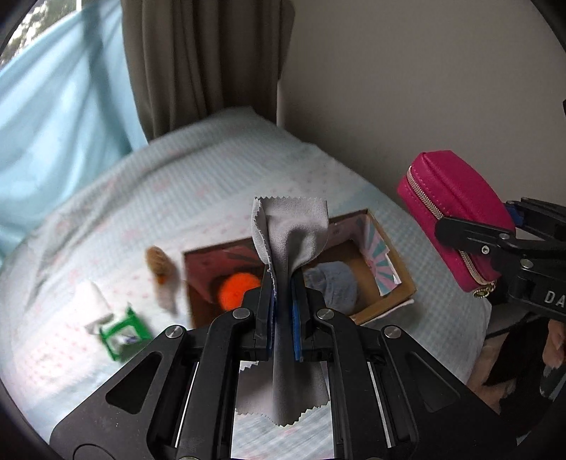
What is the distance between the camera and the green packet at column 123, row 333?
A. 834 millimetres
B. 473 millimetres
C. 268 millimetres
C
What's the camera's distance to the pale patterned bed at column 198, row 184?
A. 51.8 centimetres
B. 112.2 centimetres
A
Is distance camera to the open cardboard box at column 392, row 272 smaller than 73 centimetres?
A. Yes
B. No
A
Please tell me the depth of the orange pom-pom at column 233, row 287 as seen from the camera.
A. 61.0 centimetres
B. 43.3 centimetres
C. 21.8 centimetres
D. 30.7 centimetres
D
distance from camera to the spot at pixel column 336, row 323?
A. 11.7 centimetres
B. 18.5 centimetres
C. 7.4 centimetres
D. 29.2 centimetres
C
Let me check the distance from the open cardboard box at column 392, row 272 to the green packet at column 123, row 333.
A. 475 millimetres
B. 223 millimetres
A
